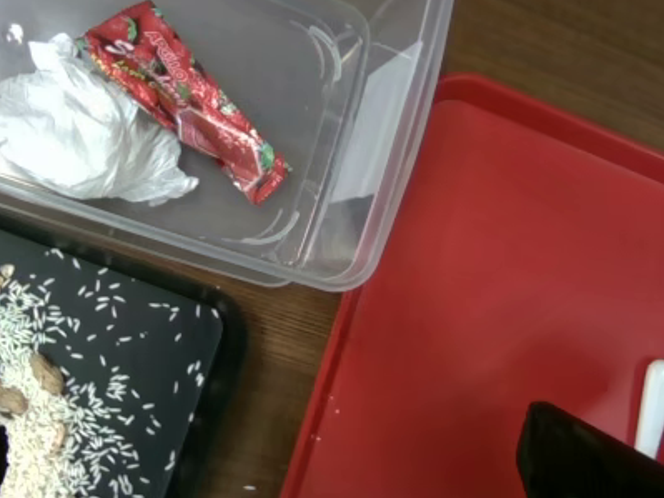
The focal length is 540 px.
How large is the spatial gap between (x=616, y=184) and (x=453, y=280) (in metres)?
0.144

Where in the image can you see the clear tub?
(396,39)

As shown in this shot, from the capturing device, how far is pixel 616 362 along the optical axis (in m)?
0.398

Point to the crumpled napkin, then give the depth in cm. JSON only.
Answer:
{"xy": [89, 137], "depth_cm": 26.4}

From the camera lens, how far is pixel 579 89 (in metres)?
0.406

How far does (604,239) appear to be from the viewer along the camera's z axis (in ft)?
1.318

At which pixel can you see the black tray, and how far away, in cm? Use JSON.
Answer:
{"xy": [203, 330], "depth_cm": 31.7}

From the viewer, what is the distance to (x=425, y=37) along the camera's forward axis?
0.264 m

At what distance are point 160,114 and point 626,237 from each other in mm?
329

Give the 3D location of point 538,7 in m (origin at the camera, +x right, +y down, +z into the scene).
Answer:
(0.145, -0.172, 0.401)

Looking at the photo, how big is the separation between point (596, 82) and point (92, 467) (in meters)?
0.423

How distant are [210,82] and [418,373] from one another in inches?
8.79

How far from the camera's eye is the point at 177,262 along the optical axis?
31.3 cm

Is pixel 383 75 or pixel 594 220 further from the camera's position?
pixel 594 220

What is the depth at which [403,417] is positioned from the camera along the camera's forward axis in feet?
1.154

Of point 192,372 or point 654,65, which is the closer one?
point 192,372

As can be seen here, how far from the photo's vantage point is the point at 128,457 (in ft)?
0.985

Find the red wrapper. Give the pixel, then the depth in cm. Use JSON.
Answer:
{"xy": [187, 97], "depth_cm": 30.7}

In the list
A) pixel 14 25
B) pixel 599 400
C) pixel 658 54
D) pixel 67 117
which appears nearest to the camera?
pixel 67 117

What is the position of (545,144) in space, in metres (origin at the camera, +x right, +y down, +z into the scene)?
(0.145, -0.073, 0.392)

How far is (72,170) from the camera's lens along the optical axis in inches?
10.24
